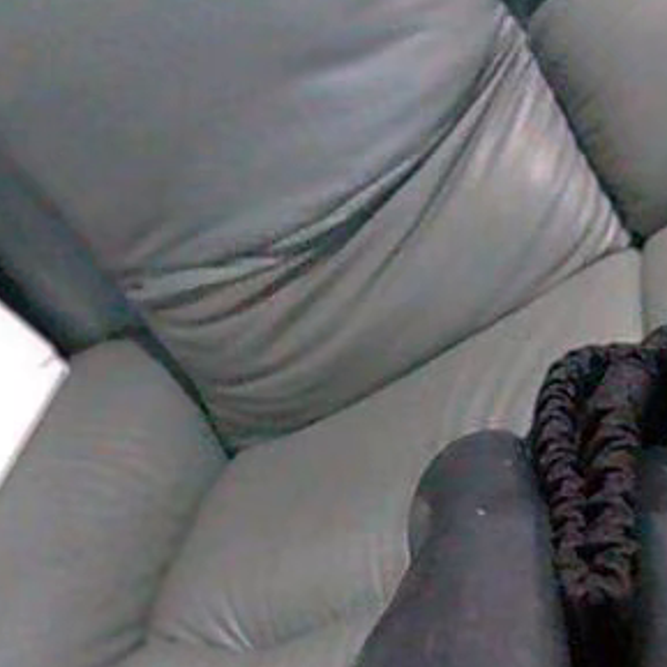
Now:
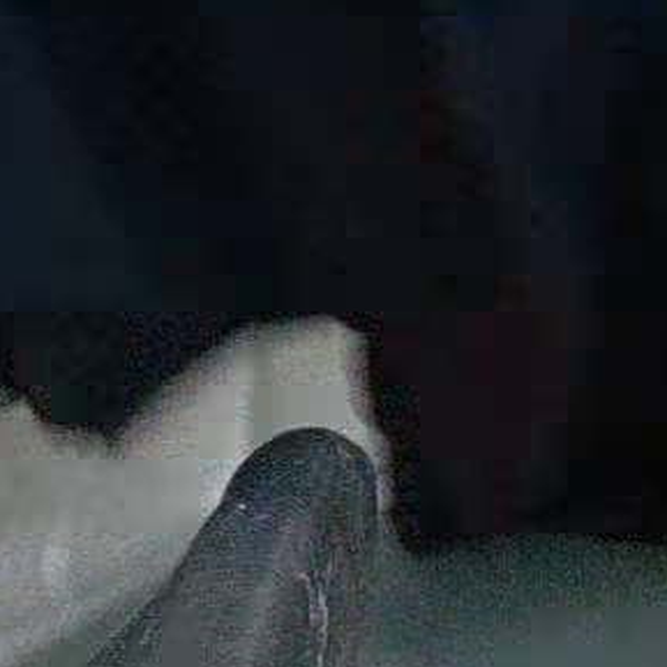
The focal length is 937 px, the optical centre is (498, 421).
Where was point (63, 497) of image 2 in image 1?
hidden
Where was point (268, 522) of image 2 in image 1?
on the gripper
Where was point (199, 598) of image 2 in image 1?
on the gripper
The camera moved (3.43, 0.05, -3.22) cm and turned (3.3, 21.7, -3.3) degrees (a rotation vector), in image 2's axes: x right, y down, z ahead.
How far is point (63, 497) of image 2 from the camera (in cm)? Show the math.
Match in image 1: hidden, so can't triangulate
Depth: about 67.3 cm
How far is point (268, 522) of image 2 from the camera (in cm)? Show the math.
Match in image 1: it moves with the camera, so can't triangulate
Depth: about 7.5 cm
